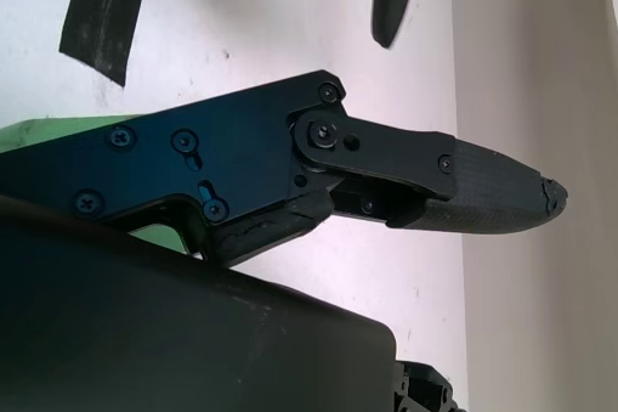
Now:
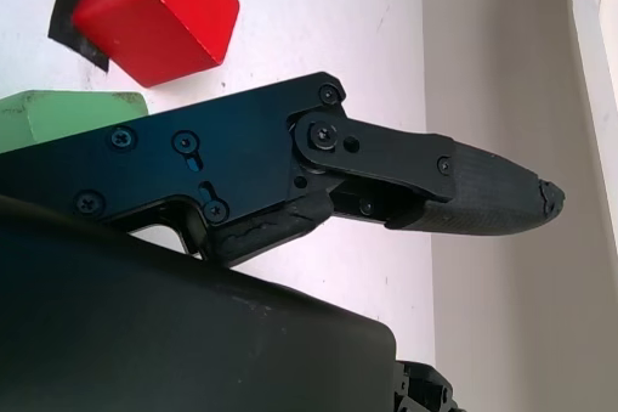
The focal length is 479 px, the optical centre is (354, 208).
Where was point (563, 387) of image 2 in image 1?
[603, 401]
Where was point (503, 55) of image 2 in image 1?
[536, 50]
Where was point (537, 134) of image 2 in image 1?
[573, 133]
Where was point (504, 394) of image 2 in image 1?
[539, 407]
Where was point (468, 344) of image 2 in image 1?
[500, 354]
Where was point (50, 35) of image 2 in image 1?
[61, 50]
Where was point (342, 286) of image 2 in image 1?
[373, 301]
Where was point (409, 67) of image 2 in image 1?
[439, 65]
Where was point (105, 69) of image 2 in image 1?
[121, 84]
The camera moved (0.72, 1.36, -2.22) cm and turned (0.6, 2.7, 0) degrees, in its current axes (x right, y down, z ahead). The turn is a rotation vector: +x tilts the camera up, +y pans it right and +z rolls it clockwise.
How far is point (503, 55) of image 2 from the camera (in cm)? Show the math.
Same point in image 1: (536, 50)
Lens distortion: small
Corrected for the turn = (536, 50) rotated by (-0.6, -2.7, 0) degrees = (510, 58)
Disparity in x = 510 − 503 = 7 px, too small to triangulate
Depth ≈ 88.6 cm
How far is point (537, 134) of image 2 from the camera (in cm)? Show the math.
Same point in image 1: (573, 133)
Lens distortion: small
Corrected for the turn = (573, 133) rotated by (-0.6, -2.7, 0) degrees = (546, 140)
Disparity in x = 546 − 537 = 9 px, too small to triangulate
Depth ≈ 81.4 cm
